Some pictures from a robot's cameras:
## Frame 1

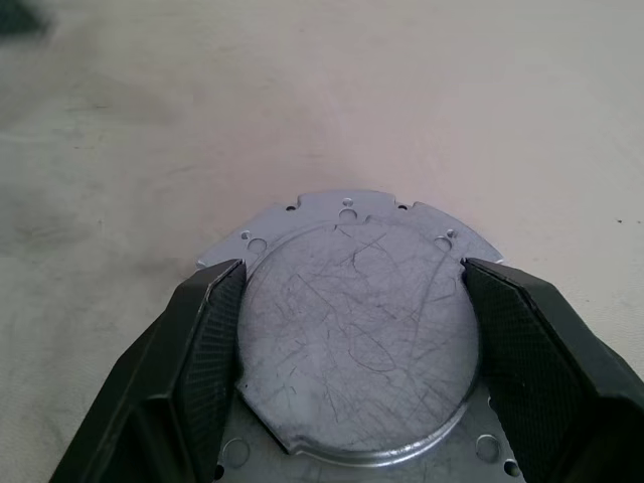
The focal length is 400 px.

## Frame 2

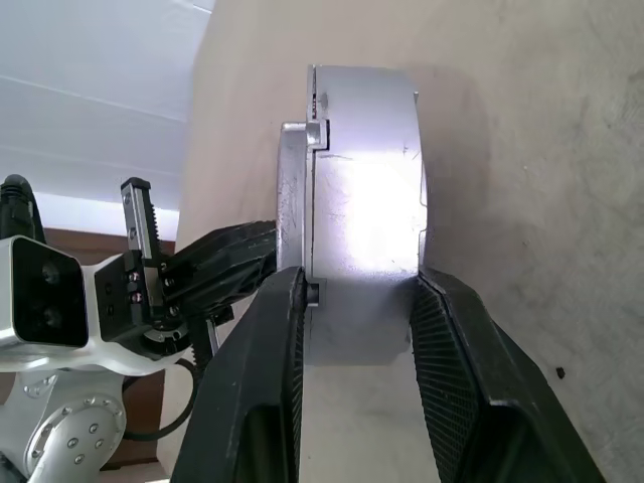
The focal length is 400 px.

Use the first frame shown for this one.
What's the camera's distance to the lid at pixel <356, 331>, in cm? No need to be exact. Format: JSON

{"estimate_cm": 9}

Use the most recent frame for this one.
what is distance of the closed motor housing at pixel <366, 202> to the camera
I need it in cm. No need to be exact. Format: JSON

{"estimate_cm": 9}

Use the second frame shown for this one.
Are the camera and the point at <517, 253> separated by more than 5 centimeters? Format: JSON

{"estimate": true}

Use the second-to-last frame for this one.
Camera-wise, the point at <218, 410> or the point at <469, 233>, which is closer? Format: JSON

{"estimate": "point at <218, 410>"}

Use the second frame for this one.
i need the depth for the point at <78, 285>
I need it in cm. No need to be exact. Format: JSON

{"estimate_cm": 18}

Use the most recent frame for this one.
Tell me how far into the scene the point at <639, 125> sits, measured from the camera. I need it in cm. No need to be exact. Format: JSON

{"estimate_cm": 9}

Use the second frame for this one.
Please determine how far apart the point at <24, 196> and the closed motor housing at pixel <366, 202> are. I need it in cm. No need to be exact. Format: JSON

{"estimate_cm": 18}

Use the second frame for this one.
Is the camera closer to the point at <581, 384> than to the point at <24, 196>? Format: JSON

{"estimate": true}

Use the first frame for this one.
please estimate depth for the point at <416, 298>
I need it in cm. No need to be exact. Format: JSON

{"estimate_cm": 9}

